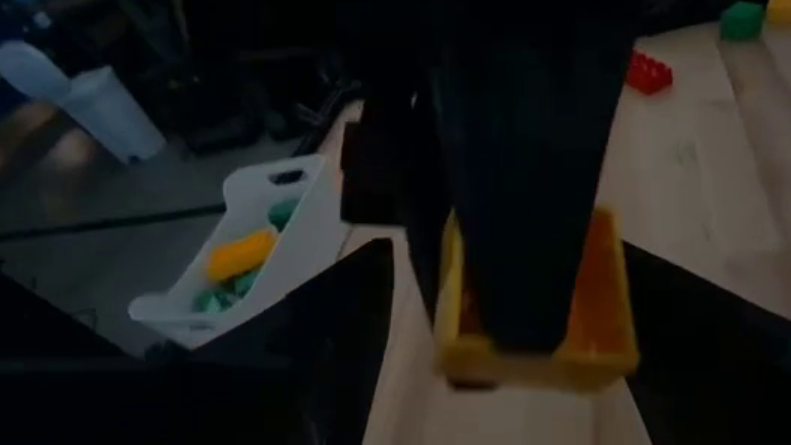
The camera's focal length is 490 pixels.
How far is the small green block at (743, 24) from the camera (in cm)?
55.6
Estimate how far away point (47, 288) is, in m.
2.509
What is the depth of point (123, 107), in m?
3.236
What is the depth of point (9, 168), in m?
3.715
